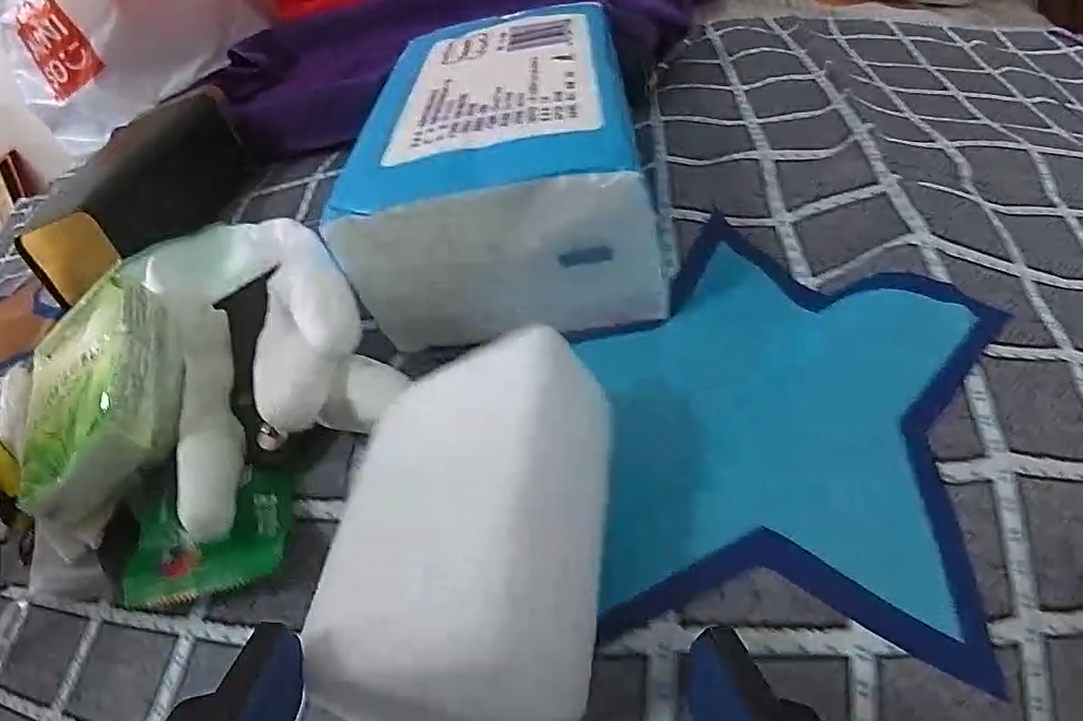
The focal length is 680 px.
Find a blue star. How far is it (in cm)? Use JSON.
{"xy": [789, 449], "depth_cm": 15.0}
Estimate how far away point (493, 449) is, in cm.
12.5
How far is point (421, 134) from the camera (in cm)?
18.6
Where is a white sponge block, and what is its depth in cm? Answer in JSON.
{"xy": [470, 538], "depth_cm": 11.4}
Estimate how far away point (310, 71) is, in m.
0.436
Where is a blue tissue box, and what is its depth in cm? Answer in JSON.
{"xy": [505, 177], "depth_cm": 16.1}
